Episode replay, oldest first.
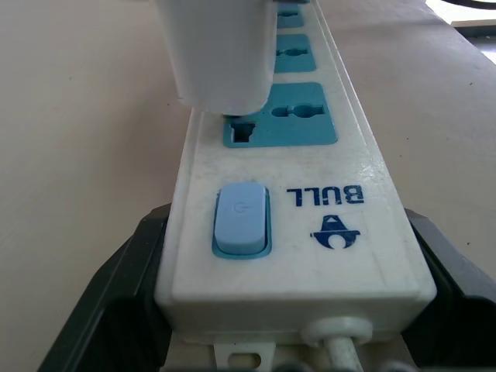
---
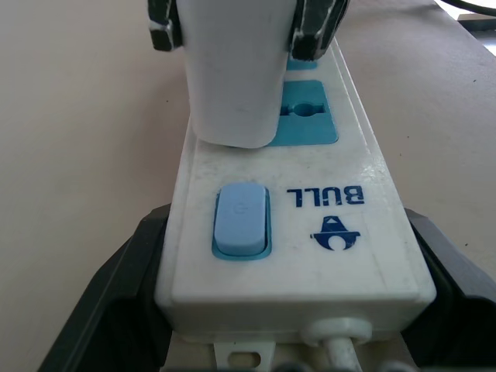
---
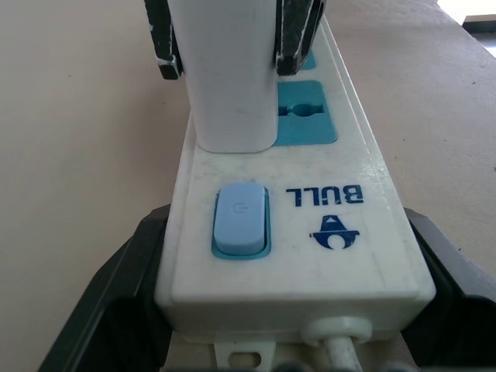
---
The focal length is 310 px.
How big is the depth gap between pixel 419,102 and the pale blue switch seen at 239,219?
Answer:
My estimate is 89 millimetres.
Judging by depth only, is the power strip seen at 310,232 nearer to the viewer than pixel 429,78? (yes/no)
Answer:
yes
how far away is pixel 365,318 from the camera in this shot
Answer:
Roughly 65 millimetres.
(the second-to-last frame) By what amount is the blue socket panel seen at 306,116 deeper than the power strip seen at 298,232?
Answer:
Estimated 24 millimetres.
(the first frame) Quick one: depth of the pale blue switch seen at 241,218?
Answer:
The camera is 66 millimetres from the pale blue switch seen at 241,218.
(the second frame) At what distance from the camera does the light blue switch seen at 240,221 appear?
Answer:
About 68 millimetres.
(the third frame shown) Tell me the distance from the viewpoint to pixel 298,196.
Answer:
About 74 millimetres.
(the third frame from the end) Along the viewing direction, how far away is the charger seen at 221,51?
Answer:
Somewhere near 66 millimetres.
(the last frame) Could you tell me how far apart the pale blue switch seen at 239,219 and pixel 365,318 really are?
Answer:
Around 34 millimetres, point to point.
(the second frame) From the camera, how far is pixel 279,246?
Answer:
67 millimetres from the camera.
